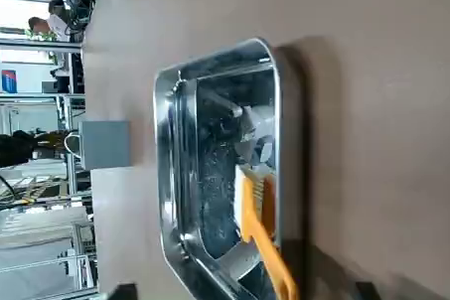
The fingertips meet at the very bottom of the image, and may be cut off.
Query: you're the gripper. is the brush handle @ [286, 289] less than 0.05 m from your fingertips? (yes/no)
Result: Yes
